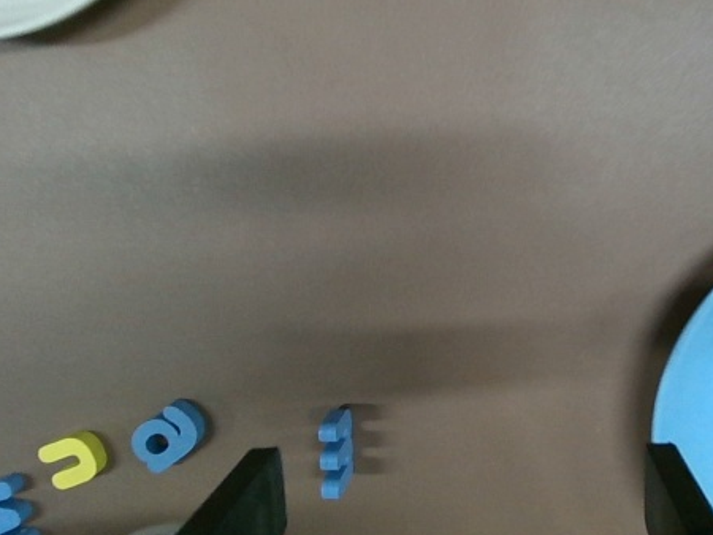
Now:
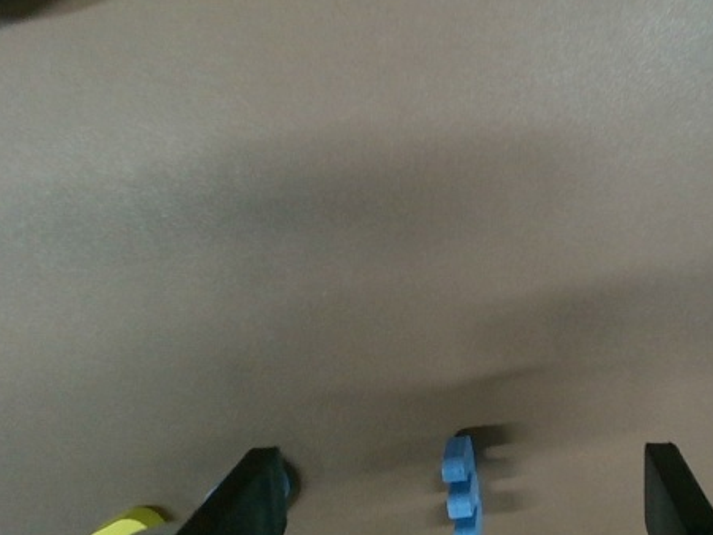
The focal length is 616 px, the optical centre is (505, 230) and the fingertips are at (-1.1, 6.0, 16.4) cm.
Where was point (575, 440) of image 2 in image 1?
[435, 425]
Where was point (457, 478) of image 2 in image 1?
[330, 439]
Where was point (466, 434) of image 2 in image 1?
[347, 407]
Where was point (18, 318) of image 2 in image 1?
[13, 266]
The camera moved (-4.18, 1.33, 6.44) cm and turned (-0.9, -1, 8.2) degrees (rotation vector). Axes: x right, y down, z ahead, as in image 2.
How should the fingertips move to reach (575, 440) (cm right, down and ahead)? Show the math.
Match in image 1: (435, 425)
Lens distortion: small
Without the rotation = (435, 425) rotated by (0.9, 1, -8.2) degrees = (474, 421)
Parallax in x = 474 - 575 = -101 px
Pixels from centre = 474 - 505 = -31 px
Depth = (focal length * move right - pixels from centre * move ahead) / parallax = (616 * (-4.18) - (-31) * 6.44) / (-101) = (-2574.88 - (-199.64)) / (-101) = -2375.24 / (-101) = 23.5 cm
Right of the camera = (x - centre x) * depth / focal length = (575 - 505) * 23.5 / 616 = 2.7 cm
Down from the camera = (y - centre y) * depth / focal length = (440 - 230) * 23.5 / 616 = 8.0 cm
From the fingertips = (right, down, depth) - fingertips = (2.7, 8.0, 23.5) - (-1.1, 6.0, 16.4) = (3.8, 2.0, 7.1) cm
If I closed now, would that point be between the fingertips? no
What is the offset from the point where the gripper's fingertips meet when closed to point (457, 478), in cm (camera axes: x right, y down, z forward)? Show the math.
Match in image 1: (330, 439)
Lens distortion: small
Without the rotation = (330, 439) rotated by (0.9, 1, -8.2) degrees = (373, 449)
Parallax in x = 373 - 457 = -84 px
Pixels from centre = 373 - 505 = -132 px
Depth = (focal length * move right - pixels from centre * move ahead) / parallax = (616 * (-4.18) - (-132) * 6.44) / (-84) = (-2574.88 - (-850.08)) / (-84) = -1724.8 / (-84) = 20.5 cm
Right of the camera = (x - centre x) * depth / focal length = (457 - 505) * 20.5 / 616 = -1.6 cm
Down from the camera = (y - centre y) * depth / focal length = (478 - 230) * 20.5 / 616 = 8.3 cm
From the fingertips = (right, down, depth) - fingertips = (-1.6, 8.3, 20.5) - (-1.1, 6.0, 16.4) = (-0.5, 2.3, 4.1) cm
If I closed now, would that point be between the fingertips? no
